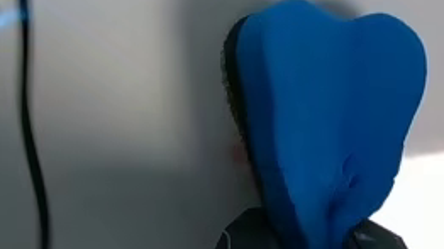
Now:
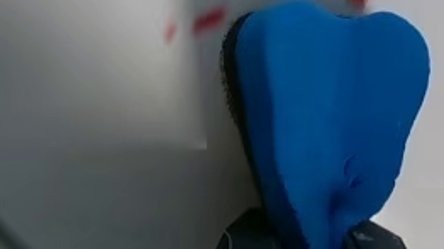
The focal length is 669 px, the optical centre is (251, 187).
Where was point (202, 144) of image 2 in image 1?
hidden
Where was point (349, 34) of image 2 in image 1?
moved
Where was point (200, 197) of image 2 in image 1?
out of view
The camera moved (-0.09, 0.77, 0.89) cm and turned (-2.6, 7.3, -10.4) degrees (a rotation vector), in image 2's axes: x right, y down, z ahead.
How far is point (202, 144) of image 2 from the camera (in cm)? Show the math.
Same point in image 1: hidden, so can't triangulate
Estimated depth ~ 13.1 cm
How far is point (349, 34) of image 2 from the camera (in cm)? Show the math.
Same point in image 1: it moved, so can't triangulate
Estimated depth ~ 11.2 cm
